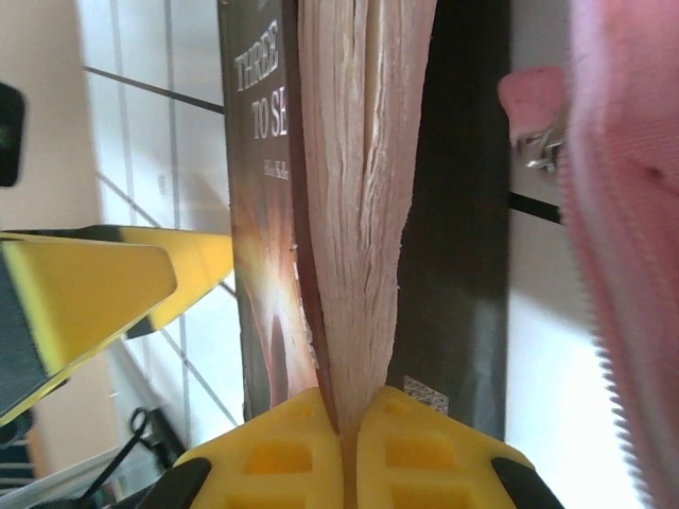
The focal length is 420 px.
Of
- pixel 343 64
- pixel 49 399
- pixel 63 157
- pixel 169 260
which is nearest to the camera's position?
pixel 343 64

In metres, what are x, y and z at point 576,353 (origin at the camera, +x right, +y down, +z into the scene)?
(0.059, 0.023, 0.103)

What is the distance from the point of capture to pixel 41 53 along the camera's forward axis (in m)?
0.41

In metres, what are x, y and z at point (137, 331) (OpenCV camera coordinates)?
(-0.110, 0.040, 0.228)

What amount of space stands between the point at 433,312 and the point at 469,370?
0.068 ft

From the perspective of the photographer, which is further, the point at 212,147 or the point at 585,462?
the point at 212,147

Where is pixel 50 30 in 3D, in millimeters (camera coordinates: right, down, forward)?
(-282, -224, 406)

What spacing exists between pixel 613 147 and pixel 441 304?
0.08m

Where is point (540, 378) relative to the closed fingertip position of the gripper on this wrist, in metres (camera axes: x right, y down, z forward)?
(0.052, -0.003, 0.018)

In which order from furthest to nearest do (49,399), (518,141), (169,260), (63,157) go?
1. (49,399)
2. (63,157)
3. (169,260)
4. (518,141)

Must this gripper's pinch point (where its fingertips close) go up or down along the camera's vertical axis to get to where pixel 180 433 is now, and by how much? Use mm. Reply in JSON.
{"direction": "down", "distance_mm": 130}

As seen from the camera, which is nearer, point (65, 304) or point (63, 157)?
point (65, 304)

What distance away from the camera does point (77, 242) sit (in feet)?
0.36

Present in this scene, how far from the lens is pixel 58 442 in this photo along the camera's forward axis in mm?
609

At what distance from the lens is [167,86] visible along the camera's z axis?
25.7 cm

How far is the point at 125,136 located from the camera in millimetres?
337

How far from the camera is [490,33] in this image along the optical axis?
0.338 ft

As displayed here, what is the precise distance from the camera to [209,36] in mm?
206

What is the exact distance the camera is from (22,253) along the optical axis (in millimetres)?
101

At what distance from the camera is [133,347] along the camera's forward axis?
1.543ft

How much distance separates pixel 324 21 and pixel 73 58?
45.0cm

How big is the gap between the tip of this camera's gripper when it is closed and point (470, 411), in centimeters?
5.6

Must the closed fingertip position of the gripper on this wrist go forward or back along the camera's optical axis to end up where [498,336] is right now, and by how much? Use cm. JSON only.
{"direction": "forward", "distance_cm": 2.6}

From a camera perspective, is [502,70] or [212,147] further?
[212,147]

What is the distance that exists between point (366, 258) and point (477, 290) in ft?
0.18

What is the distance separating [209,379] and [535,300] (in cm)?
25.4
